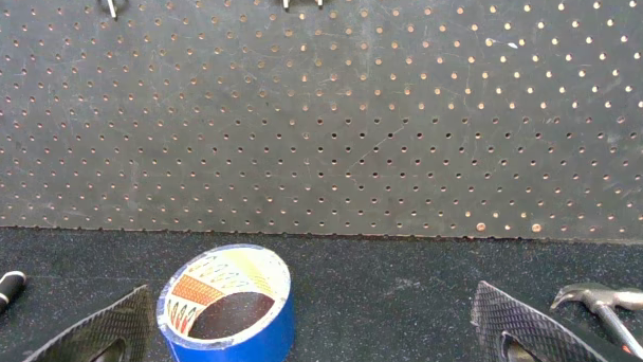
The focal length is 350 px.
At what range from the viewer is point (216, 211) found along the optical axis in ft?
1.18

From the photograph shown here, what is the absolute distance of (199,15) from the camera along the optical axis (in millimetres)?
297

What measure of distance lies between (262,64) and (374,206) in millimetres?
170

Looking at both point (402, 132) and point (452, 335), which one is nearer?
point (452, 335)

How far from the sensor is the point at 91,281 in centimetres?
31.3

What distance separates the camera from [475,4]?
277 mm

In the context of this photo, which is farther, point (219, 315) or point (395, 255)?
point (395, 255)

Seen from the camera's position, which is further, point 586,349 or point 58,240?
point 58,240

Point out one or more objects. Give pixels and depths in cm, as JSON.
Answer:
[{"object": "tape roll", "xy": [228, 305], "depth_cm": 28.7}]

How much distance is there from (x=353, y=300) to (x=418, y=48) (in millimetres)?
216

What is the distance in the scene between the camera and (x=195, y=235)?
36.7 cm

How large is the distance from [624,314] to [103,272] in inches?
17.38

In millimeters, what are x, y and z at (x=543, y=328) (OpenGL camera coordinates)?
(46, -31, -73)

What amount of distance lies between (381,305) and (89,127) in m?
0.33

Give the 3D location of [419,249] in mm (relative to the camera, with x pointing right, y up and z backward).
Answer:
(94, -66, -337)

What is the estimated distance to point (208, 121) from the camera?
0.33 meters

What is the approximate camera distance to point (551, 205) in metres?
0.33

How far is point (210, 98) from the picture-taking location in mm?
320
